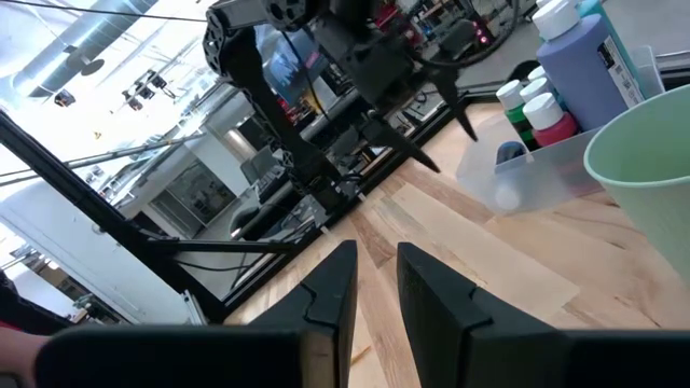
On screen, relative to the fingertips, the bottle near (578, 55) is higher.
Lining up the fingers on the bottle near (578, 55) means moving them 17.7 centimeters right and 6.5 centimeters up.
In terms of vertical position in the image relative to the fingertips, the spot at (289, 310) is further down.
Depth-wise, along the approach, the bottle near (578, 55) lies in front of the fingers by 20.7 centimeters.
